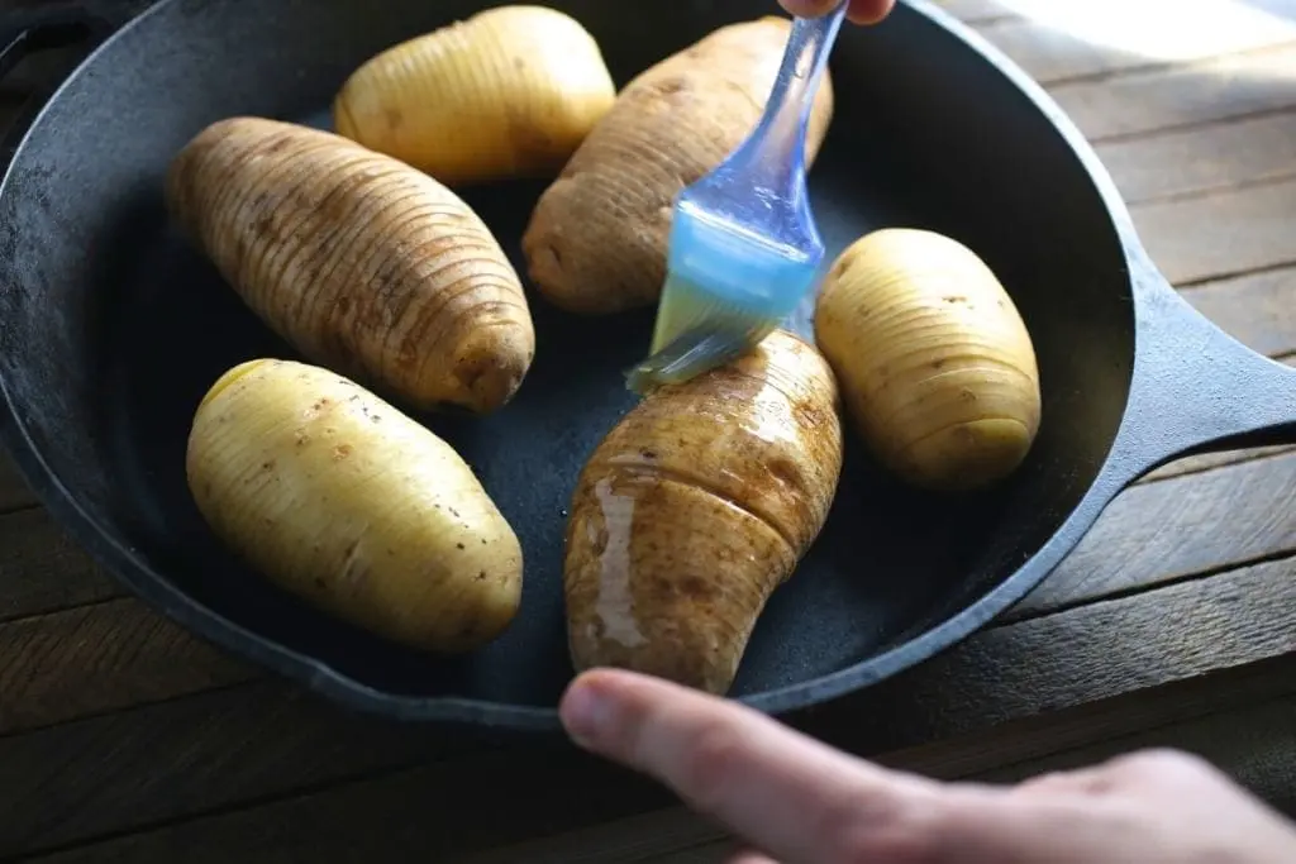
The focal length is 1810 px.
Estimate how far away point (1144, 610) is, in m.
0.500
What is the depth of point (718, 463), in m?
0.457
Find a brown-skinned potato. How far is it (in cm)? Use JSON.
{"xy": [701, 515], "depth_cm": 44.9}
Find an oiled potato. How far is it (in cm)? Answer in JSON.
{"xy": [357, 261], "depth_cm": 50.0}
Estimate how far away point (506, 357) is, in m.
0.492
